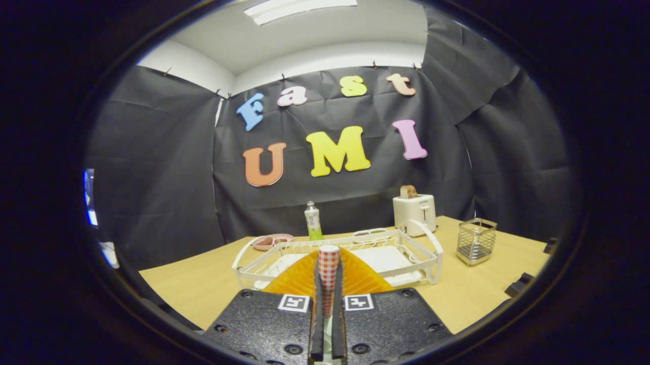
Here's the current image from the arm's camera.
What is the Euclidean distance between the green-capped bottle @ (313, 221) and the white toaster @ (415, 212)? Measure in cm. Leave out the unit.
39.2
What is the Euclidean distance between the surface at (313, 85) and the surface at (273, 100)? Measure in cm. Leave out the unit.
31.9
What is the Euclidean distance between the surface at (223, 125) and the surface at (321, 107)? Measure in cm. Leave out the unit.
76.9
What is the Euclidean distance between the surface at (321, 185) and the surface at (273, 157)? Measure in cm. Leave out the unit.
36.2
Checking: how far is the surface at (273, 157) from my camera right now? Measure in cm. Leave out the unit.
96.1
